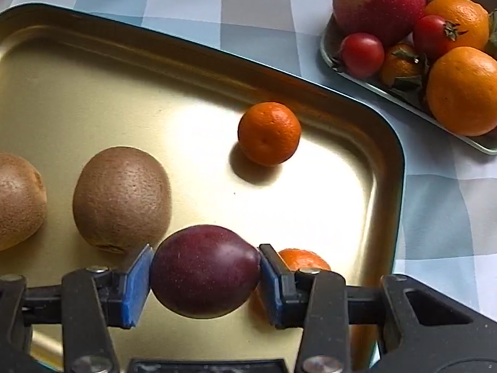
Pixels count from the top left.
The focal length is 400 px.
Which way, left or right in the image, would the red apple be shoved if the small mandarin near (x=268, y=134) were pushed straight into it? Return JSON.
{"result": "right"}
Which would survive longer if the image were gradually cropped from the left: the small mandarin near (x=268, y=134) or the red apple? Return JSON.
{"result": "the red apple"}
